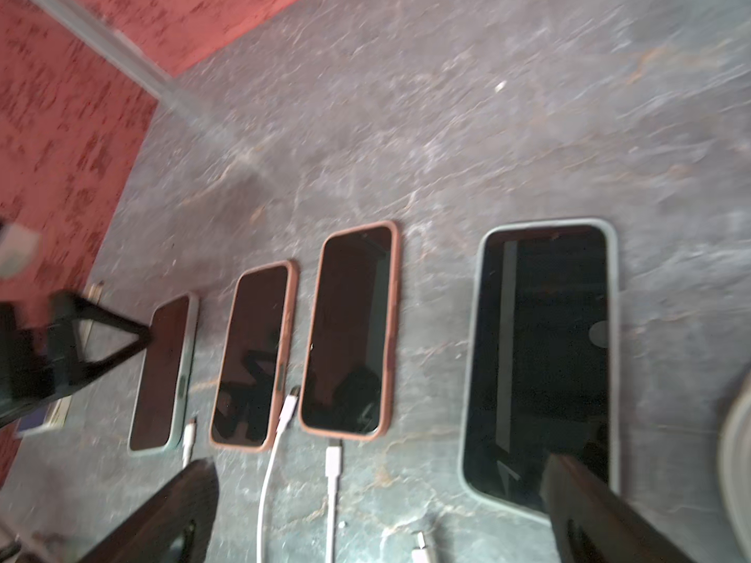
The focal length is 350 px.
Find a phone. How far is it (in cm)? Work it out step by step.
Position in the image: (345, 404)
Edges: (342, 437), (362, 226)
Apparent size = √((362 − 342)² + (437 − 226)²) = 212 px
Actual size ≈ 15.3 cm
Depth = focal length × actual size / apparent size = 350 × 15.3 / 212 = 25.3 cm
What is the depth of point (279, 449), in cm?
27.5
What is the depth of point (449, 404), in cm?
22.0
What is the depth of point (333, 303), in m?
0.287
